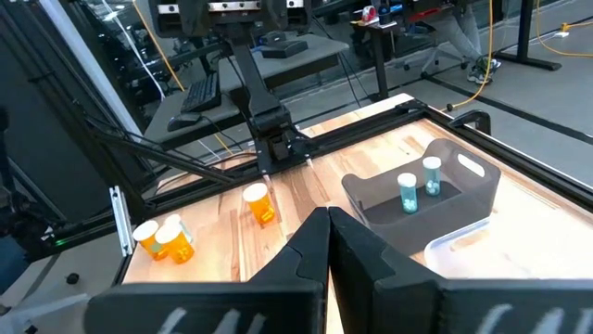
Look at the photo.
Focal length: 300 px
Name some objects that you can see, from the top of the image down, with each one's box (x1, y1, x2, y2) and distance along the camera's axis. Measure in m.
- black keyboard: [181, 72, 221, 113], 1.135 m
- black computer mouse: [167, 112, 202, 132], 0.975 m
- clear plastic container: [423, 217, 489, 277], 0.408 m

